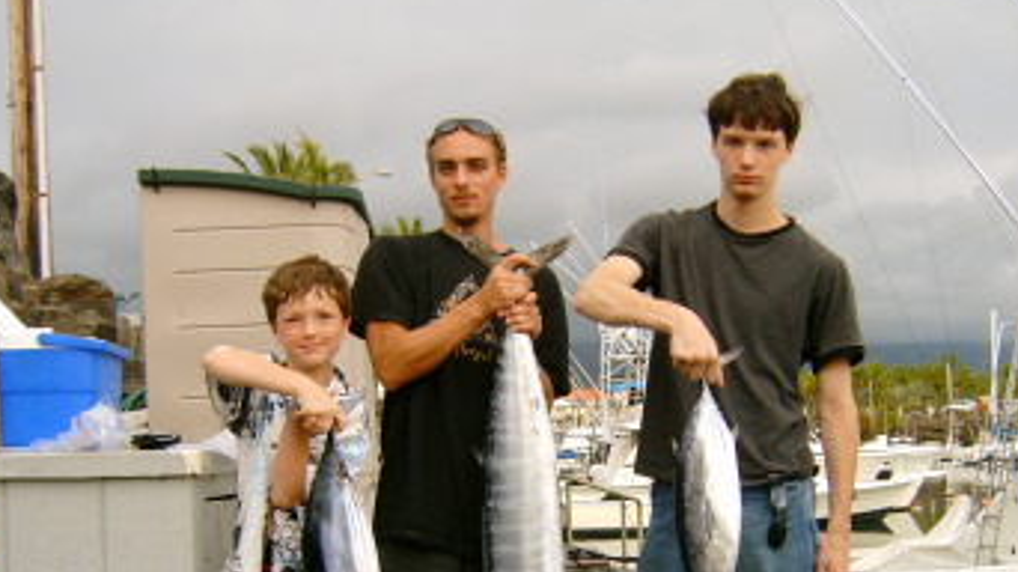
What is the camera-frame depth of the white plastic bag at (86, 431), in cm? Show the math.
Opposite edges: (30, 446), (130, 441)
Real span across the view ≈ 26.6 cm
Span in the image = √((130 − 30)² + (446 − 441)²) = 100 px
Focal length ≈ 1160 px
Depth = focal length × real span ÷ span in the image = 1160 × 26.6 ÷ 100 = 308.6 cm
